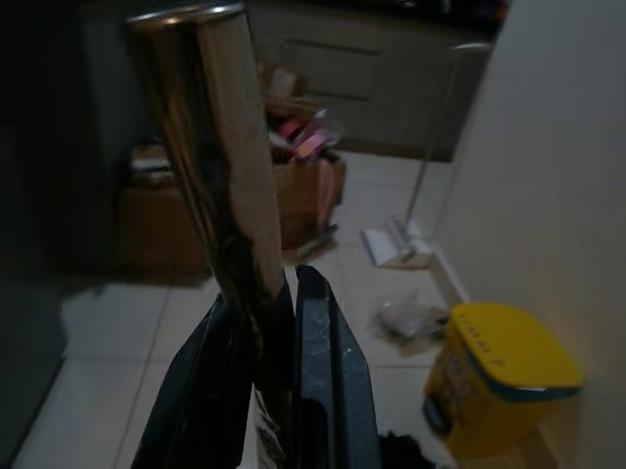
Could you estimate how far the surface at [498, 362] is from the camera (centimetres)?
73.7
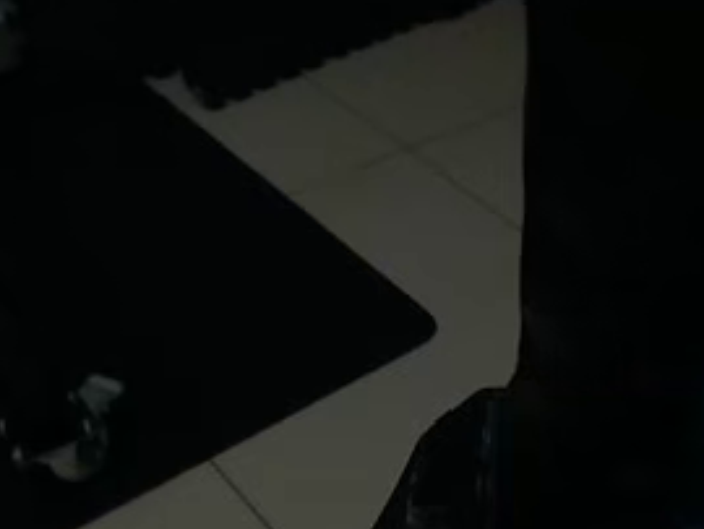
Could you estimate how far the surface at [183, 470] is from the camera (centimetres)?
109.1
